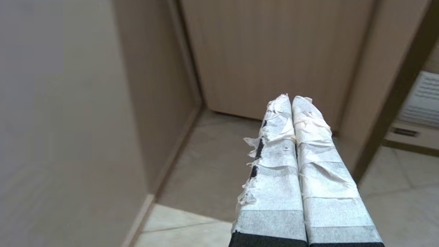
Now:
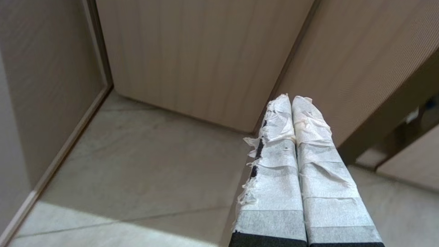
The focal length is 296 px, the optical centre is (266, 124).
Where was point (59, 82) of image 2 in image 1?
[164, 100]
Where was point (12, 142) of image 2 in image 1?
[135, 150]
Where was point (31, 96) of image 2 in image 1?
[146, 112]
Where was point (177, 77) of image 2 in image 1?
[258, 84]
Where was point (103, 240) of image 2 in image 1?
[208, 237]
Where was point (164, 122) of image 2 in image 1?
[250, 131]
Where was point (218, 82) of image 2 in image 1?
[295, 83]
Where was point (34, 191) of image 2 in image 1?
[151, 195]
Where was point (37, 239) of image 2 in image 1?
[157, 235]
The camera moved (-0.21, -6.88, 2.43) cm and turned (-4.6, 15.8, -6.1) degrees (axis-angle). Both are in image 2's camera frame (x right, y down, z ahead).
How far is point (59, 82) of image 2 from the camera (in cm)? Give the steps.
Same point in image 1: (164, 100)
Lens distortion: small
Corrected for the turn = (164, 100) rotated by (4.6, -15.8, 6.1) degrees = (64, 53)
Shift in y = 53 − 82 = -29 px
Pixels from centre = 53 − 124 = -71 px
Depth = (focal length × move down − pixels from centre × move ahead) / shift = (296 × (-6.88) − (-71) × 2.43) / (-29) = (-2036.48 − (-172.53)) / (-29) = -1863.95 / (-29) = 64.3 cm
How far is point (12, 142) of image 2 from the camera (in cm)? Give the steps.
Same point in image 1: (135, 150)
Lens distortion: small
Corrected for the turn = (135, 150) rotated by (4.6, -15.8, 6.1) degrees = (20, 107)
Shift in y = 107 − 142 = -35 px
Pixels from centre = 107 − 124 = -17 px
Depth = (focal length × move down − pixels from centre × move ahead) / shift = (296 × (-6.88) − (-17) × 2.43) / (-35) = (-2036.48 − (-41.31)) / (-35) = -1995.17 / (-35) = 57.0 cm
